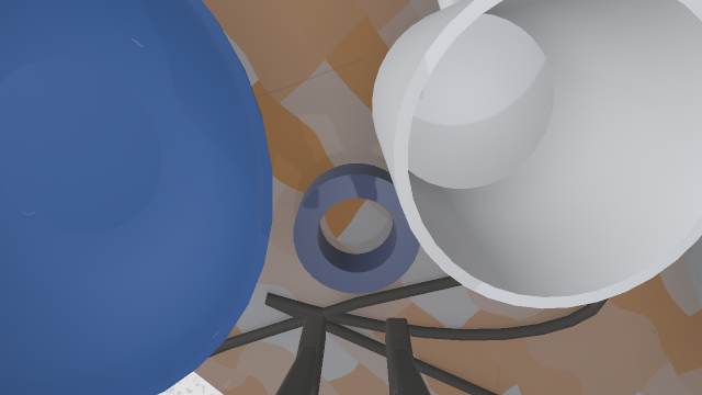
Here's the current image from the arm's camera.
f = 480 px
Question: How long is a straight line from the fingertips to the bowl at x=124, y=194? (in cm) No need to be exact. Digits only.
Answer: 12

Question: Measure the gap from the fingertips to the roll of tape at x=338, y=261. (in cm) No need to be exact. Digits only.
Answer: 7

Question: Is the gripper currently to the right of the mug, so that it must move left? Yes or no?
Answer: no

